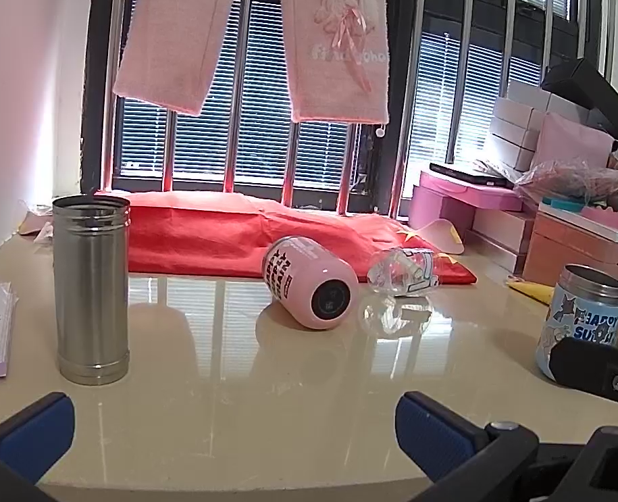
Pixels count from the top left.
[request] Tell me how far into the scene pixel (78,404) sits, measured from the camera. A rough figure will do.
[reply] 344 mm
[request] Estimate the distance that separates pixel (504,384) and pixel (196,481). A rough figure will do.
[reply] 331 mm
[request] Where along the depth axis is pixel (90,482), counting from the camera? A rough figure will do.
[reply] 267 mm
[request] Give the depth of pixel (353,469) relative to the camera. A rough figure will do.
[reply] 328 mm
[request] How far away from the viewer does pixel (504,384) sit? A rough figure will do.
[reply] 477 mm
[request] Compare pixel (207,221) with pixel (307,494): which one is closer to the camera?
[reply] pixel (307,494)
